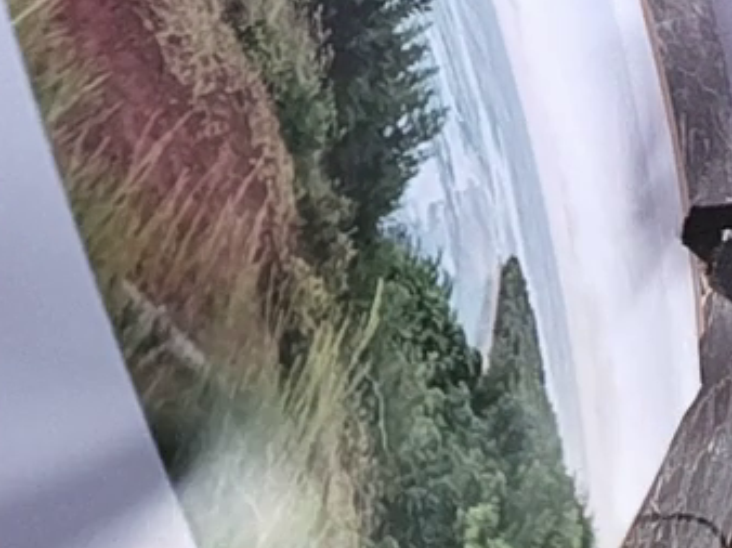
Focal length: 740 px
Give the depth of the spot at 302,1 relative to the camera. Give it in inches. 5.6in.
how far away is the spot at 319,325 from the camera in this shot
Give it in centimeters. 14.3cm.
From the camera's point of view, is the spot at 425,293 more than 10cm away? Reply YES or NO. YES.
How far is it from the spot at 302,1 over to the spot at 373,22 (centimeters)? 2.2cm.
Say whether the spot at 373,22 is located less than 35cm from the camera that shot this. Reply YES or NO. YES.
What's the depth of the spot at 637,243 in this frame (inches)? 10.9in.
